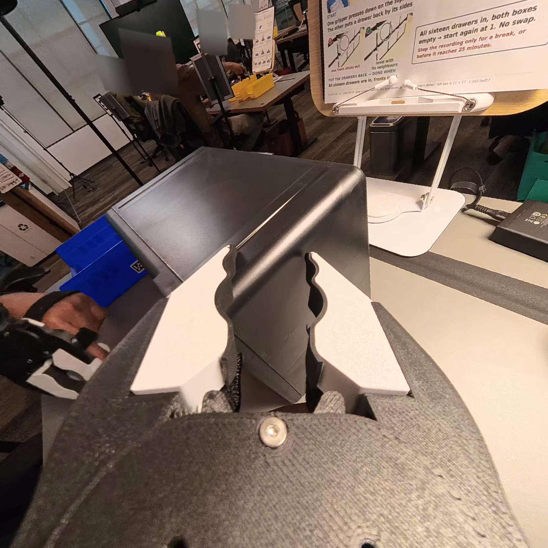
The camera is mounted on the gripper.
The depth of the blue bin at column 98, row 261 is 472 millimetres.
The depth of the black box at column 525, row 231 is 291 millimetres.
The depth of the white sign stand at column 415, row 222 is 385 millimetres.
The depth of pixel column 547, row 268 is 281 millimetres.
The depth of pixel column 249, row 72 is 2858 millimetres.
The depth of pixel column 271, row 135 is 2637 millimetres.
